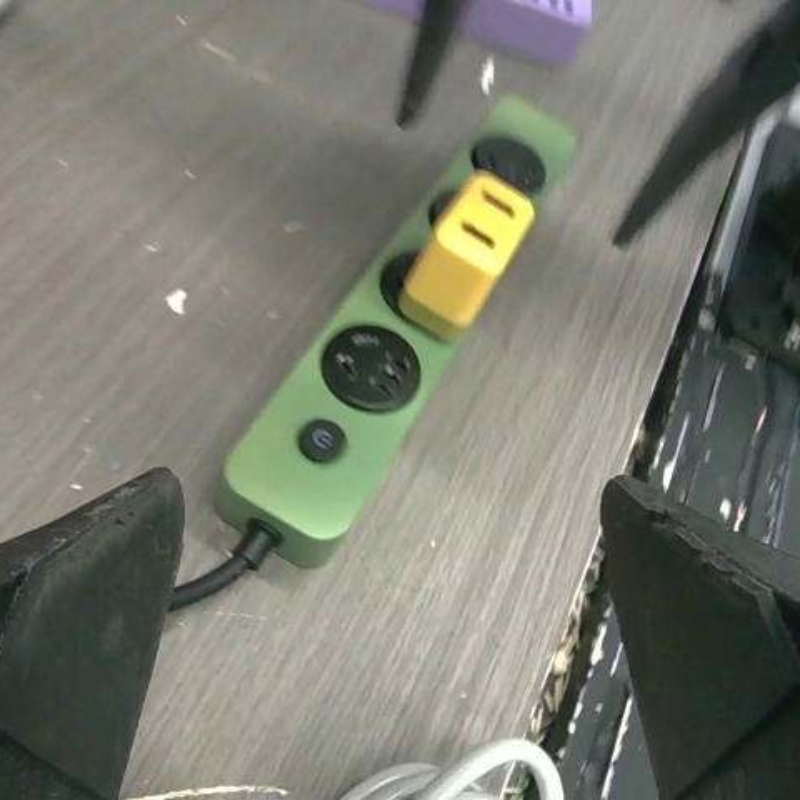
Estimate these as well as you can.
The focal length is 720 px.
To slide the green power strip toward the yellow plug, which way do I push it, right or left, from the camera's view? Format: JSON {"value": "right"}
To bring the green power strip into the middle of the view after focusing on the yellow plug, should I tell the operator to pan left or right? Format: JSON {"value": "left"}
